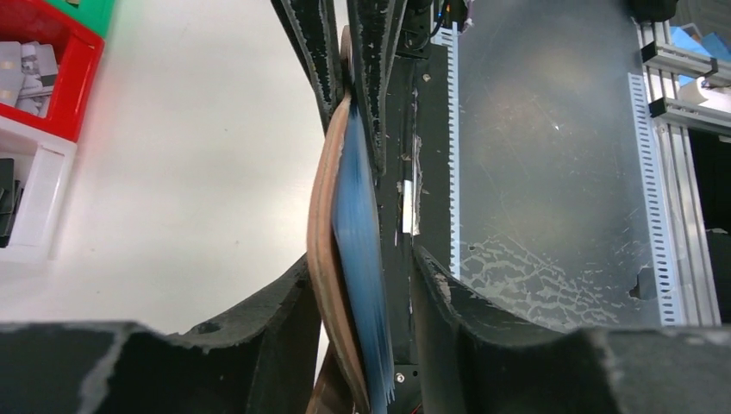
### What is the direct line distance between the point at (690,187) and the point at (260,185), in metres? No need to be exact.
0.71 m

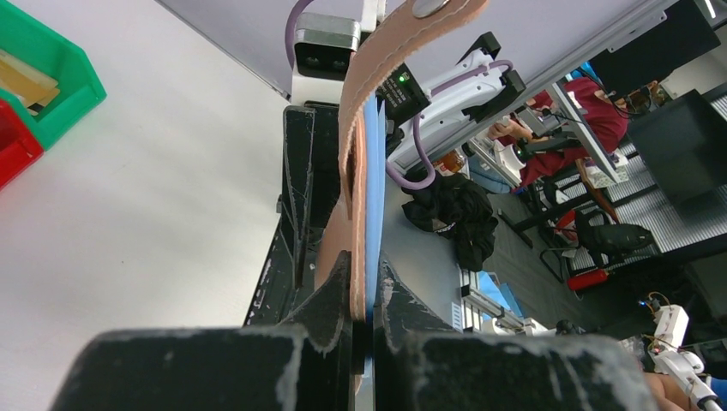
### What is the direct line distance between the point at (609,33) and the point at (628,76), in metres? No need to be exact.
0.23 m

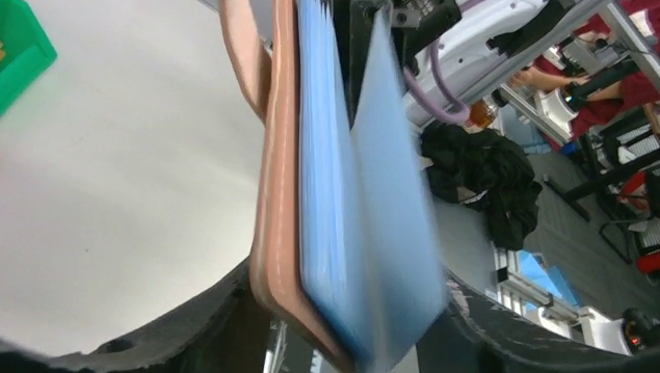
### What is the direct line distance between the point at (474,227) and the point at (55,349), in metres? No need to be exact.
0.76 m

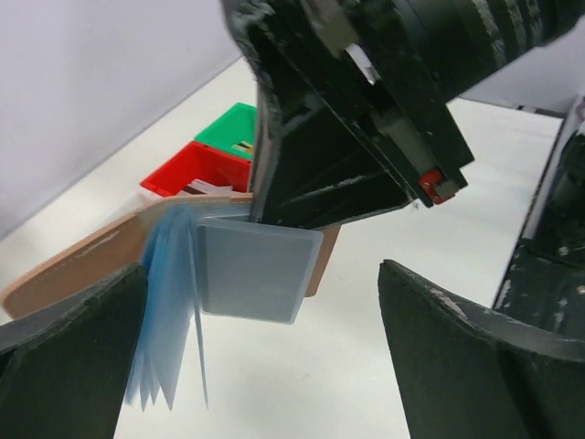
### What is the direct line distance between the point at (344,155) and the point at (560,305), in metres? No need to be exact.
0.46 m

